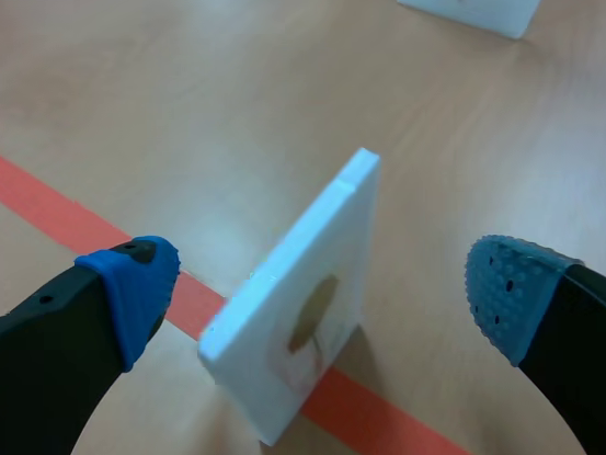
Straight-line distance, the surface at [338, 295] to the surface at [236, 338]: 1.8 inches.
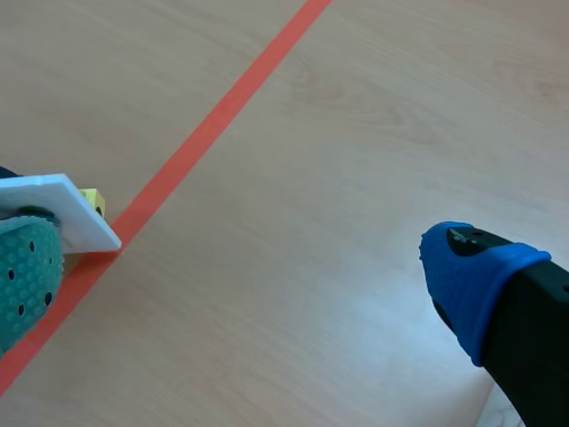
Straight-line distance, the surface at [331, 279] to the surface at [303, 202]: 2.5 inches.
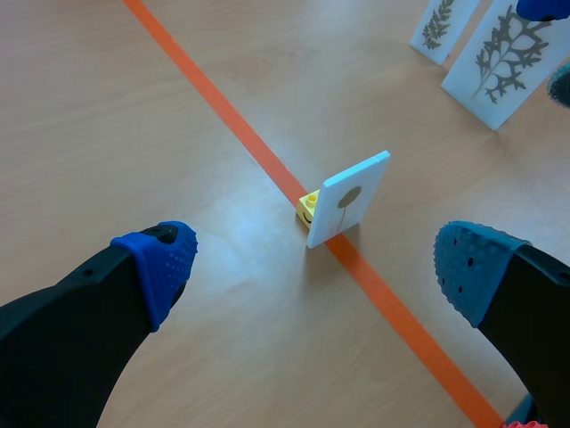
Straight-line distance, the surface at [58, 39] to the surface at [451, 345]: 19.2 inches.
